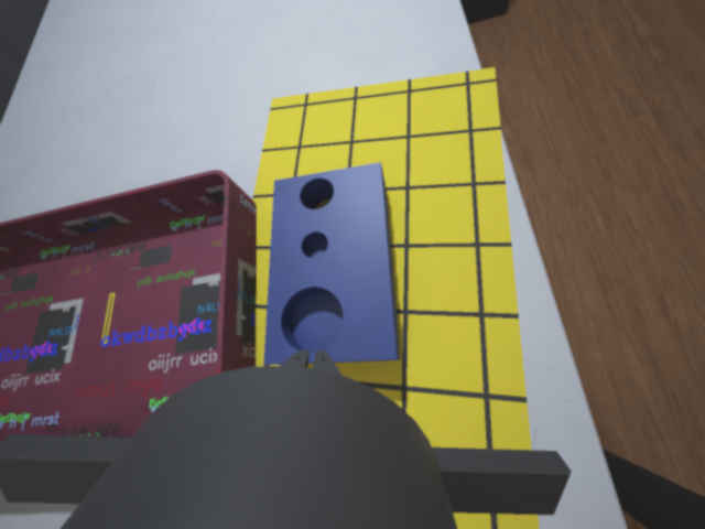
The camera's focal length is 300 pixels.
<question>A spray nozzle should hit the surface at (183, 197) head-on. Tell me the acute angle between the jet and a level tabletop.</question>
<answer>around 0 deg</answer>
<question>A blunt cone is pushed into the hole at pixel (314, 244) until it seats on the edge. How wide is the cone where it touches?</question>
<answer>around 2.4 cm</answer>
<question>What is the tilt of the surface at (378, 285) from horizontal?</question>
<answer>around 0 deg</answer>
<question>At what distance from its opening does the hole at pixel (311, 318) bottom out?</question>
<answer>around 2.2 cm</answer>
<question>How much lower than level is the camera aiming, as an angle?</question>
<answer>around 68 deg</answer>
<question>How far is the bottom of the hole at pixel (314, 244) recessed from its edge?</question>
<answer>around 1.6 cm</answer>
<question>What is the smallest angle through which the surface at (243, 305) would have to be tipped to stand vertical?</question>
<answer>around 0 deg</answer>
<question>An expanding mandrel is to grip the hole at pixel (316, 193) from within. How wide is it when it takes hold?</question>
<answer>around 3.2 cm</answer>
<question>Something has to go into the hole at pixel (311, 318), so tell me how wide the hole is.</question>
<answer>around 5.0 cm</answer>
